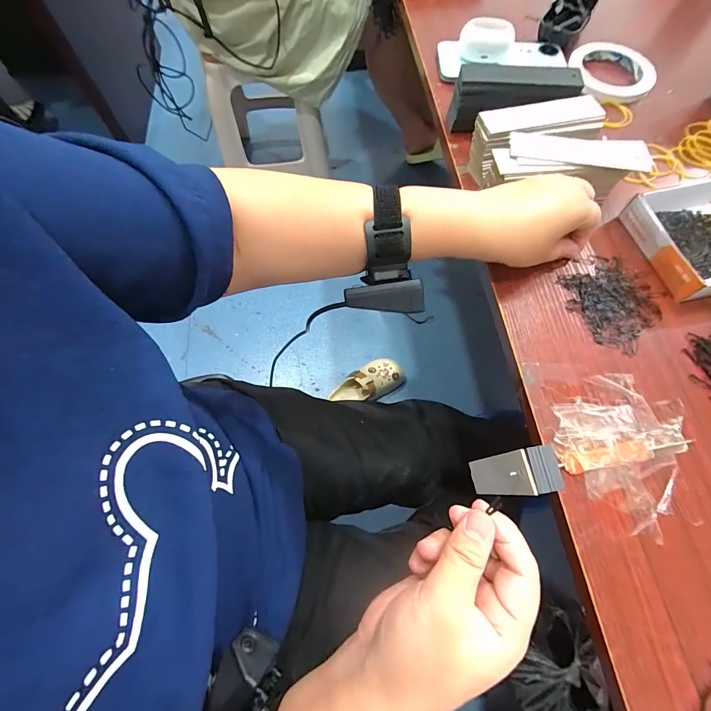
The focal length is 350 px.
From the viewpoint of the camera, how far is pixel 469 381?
1.000m

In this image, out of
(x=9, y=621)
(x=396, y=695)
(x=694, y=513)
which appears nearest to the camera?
(x=9, y=621)

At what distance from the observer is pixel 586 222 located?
0.937 ft

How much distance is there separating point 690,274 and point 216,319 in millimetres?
1131

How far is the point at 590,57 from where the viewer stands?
460 mm

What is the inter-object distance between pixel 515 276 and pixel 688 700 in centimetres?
31.0

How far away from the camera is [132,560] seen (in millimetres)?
183

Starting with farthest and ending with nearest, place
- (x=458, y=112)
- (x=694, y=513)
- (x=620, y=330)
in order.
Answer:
1. (x=458, y=112)
2. (x=620, y=330)
3. (x=694, y=513)

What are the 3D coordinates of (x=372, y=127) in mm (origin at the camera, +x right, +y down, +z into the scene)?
(79, -1054, 1600)

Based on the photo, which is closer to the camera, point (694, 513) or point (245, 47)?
point (694, 513)

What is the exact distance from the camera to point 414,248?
28.6 centimetres

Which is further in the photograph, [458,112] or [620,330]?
[458,112]

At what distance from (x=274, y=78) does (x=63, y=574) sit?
3.825ft

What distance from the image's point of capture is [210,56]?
914mm

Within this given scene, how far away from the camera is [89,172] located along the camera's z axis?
0.609ft

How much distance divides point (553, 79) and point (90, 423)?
0.506 meters

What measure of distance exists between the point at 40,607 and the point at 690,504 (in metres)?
0.392

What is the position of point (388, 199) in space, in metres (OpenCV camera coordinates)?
(0.026, -0.120, 0.267)

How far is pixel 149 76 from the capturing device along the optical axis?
3.235ft

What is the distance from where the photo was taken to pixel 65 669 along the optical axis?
142 mm

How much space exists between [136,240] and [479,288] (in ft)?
3.649

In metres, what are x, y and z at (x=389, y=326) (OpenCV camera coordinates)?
(0.109, -0.093, 1.113)
